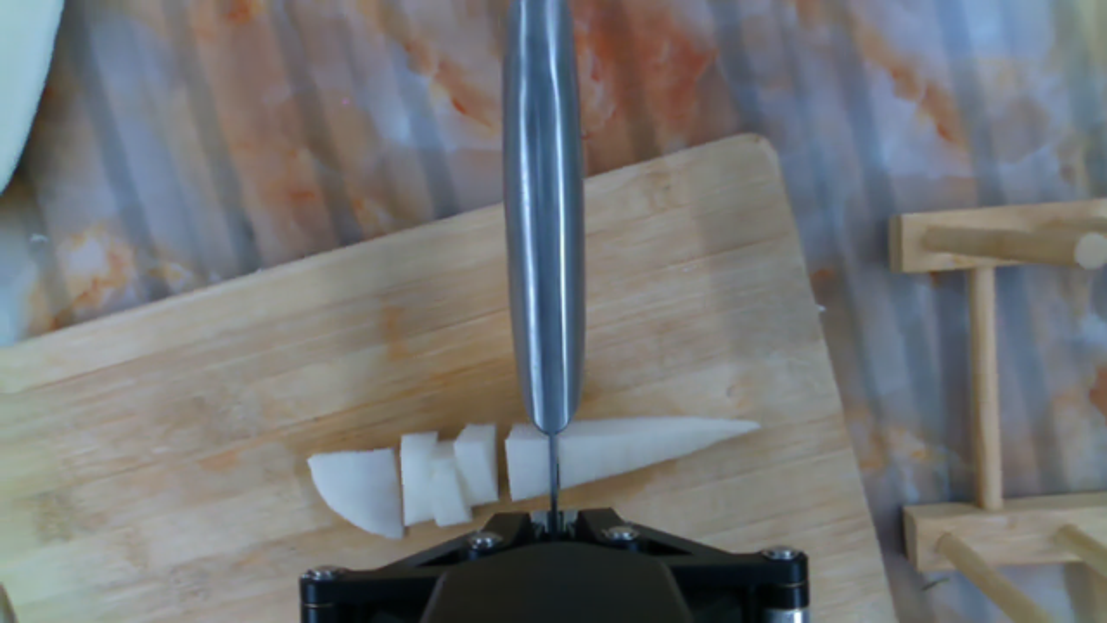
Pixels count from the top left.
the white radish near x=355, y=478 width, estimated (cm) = 3
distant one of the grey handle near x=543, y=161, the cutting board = cutting board
